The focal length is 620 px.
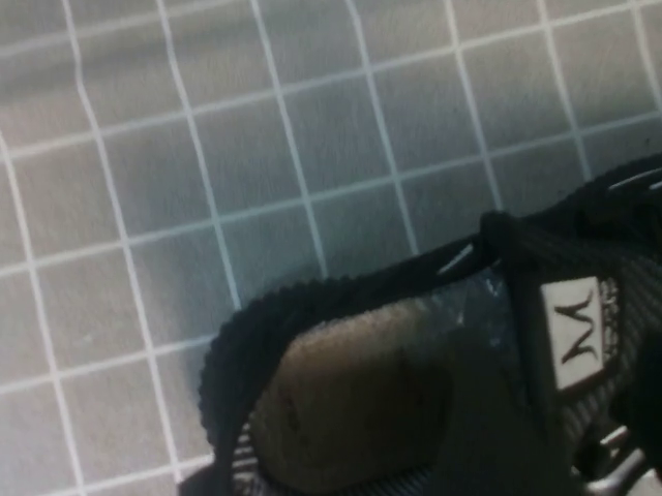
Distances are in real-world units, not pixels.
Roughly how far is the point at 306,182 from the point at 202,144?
0.047 m

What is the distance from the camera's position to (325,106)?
0.264 meters

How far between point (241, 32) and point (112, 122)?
2.62 inches

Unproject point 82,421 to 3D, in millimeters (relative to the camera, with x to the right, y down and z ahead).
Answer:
(-97, 67, 254)

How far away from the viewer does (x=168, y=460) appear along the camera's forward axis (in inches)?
9.94

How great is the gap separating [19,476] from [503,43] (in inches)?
10.58

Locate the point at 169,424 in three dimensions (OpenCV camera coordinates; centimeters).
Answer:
(-6.2, 6.8, 25.4)

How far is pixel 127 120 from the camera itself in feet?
0.861

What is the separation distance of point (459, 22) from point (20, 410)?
0.244 metres

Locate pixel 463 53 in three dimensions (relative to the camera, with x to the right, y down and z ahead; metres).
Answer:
(0.060, -0.086, 0.267)

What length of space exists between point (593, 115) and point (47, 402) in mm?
255

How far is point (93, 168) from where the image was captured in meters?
0.261

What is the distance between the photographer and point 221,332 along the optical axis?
251mm

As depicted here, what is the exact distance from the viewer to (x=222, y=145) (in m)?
0.263

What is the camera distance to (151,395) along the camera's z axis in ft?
0.835

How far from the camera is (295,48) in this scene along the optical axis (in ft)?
0.874

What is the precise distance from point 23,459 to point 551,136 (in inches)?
10.02

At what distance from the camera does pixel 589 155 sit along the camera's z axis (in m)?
0.264
